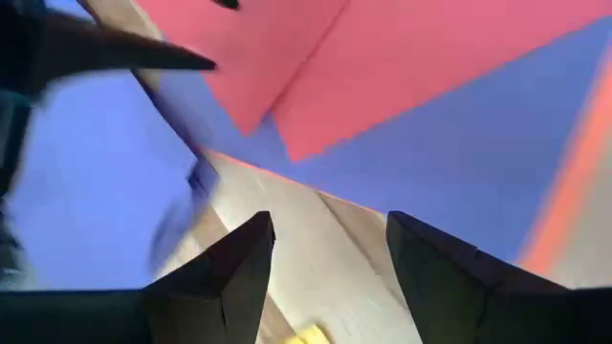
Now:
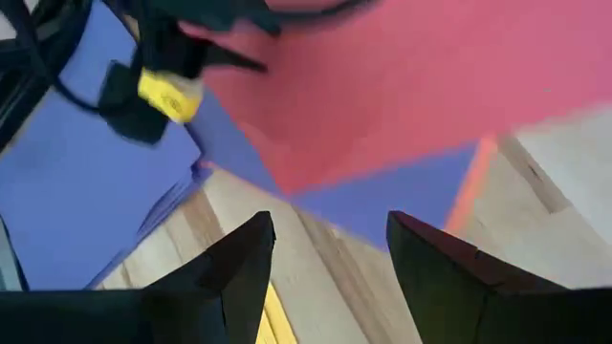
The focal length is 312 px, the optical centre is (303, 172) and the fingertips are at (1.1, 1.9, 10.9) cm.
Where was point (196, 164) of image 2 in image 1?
[195, 173]
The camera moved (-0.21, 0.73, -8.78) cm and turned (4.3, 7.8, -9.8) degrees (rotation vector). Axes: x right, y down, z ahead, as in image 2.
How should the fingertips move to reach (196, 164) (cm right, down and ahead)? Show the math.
In image 1: (195, 173)
Lens distortion: small
Without the rotation = (195, 173) rotated by (-4.3, -7.8, 9.8) degrees = (144, 174)
Parallax in x = 144 - 196 = -52 px
Pixels from centre = 144 - 303 = -159 px
Depth = (focal length × move right - pixels from centre × move ahead) / parallax = (312 × (-0.21) - (-159) × (-8.78)) / (-52) = (-65.52 - 1396.02) / (-52) = -1461.54 / (-52) = 28.1 cm
Right of the camera = (x - centre x) × depth / focal length = (196 - 303) × 28.1 / 312 = -9.6 cm
Down from the camera = (y - centre y) × depth / focal length = (164 - 172) × 28.1 / 312 = -0.7 cm
From the fingertips = (right, down, depth) - fingertips = (-9.6, -0.7, 28.1) - (1.1, 1.9, 10.9) = (-10.7, -2.6, 17.2) cm
Would closing now pinch that exact spot? no
